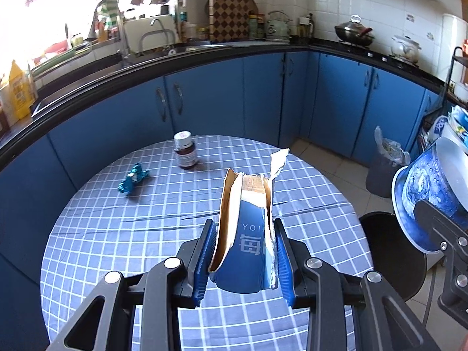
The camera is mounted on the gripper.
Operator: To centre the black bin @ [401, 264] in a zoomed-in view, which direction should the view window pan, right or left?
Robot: Right
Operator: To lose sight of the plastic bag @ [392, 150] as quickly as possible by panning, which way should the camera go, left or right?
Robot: Left
